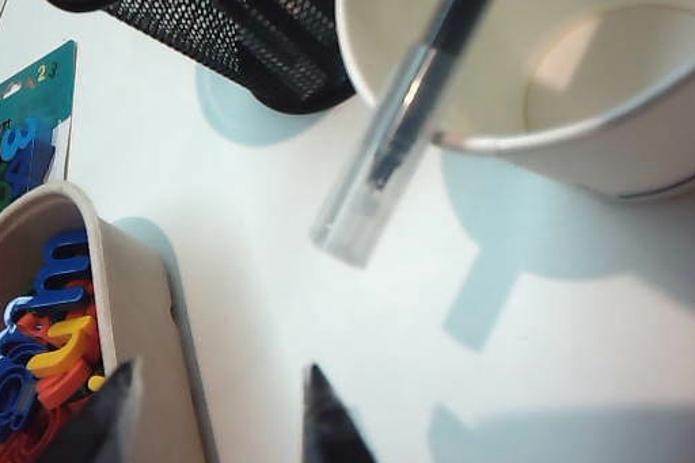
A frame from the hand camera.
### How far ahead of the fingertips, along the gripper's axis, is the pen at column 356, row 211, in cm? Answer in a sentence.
Along the tool axis, the pen at column 356, row 211 sits beyond the tool tip by 1.4 cm.

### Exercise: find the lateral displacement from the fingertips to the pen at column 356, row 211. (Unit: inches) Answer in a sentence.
Lining my fingers up with the pen at column 356, row 211 takes a sideways move of 0.8 in right.

